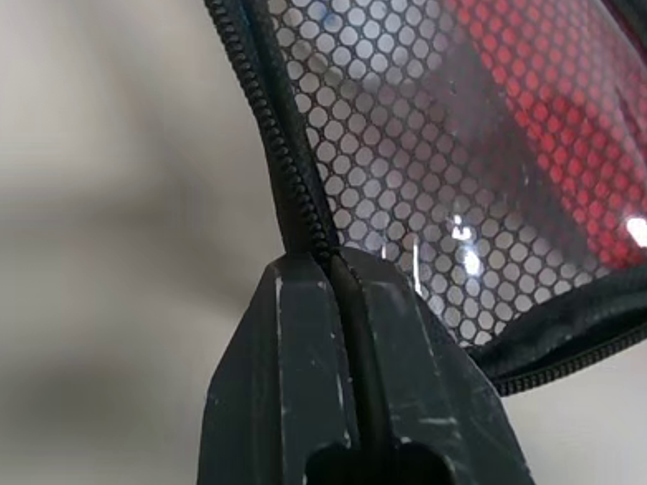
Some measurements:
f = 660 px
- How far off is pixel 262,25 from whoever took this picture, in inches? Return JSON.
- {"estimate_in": 3.4}
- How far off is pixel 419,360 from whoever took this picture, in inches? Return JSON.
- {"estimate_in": 2.7}
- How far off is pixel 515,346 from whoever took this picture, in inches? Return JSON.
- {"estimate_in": 4.9}
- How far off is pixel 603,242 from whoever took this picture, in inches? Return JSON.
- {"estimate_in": 5.6}
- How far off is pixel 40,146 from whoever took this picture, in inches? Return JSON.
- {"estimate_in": 4.6}
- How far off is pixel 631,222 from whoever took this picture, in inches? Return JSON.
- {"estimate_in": 5.8}
